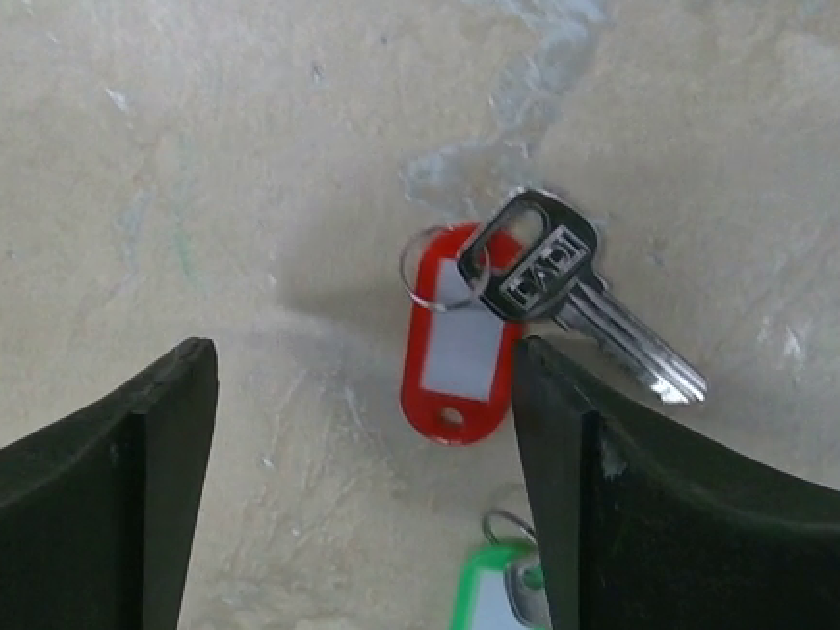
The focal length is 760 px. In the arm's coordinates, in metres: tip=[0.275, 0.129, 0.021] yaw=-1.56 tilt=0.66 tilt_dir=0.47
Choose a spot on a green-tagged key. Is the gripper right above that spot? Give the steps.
Green-tagged key: at (498, 629)
Where the gripper would land: (382, 330)
Error right in the image ≈ 0.027 m
Error up in the image ≈ -0.071 m
Image right, in the arm's axes = (cos(yaw), sin(yaw)) = (cos(-1.56), sin(-1.56)) = (0.011, -1.000)
Image up, in the arm's axes = (-sin(yaw), cos(yaw)) = (1.000, 0.011)
Move = error right × image right + error up × image up = 0.027 × (0.011, -1.000) + (-0.071) × (1.000, 0.011) = (-0.071, -0.028) m
Goal = tip + move = (0.275, 0.129) + (-0.071, -0.028) = (0.204, 0.101) m
Length of the move = √((-0.071)² + (-0.028)²) = 0.076 m
Lined up (within 0.02 m)? 0.076 ≥ 0.02, so no
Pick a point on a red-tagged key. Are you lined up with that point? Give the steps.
Red-tagged key: at (457, 355)
Where the gripper would land: (382, 330)
Error right in the image ≈ 0.016 m
Error up in the image ≈ -0.003 m
Image right, in the arm's axes = (cos(yaw), sin(yaw)) = (cos(-1.56), sin(-1.56)) = (0.011, -1.000)
Image up, in the arm's axes = (-sin(yaw), cos(yaw)) = (1.000, 0.011)
Move = error right × image right + error up × image up = 0.016 × (0.011, -1.000) + (-0.003) × (1.000, 0.011) = (-0.003, -0.016) m
Goal = tip + move = (0.275, 0.129) + (-0.003, -0.016) = (0.272, 0.113) m
Length of the move = √((-0.003)² + (-0.016)²) = 0.016 m
Lined up (within 0.02 m)? 0.016 < 0.02, so yes
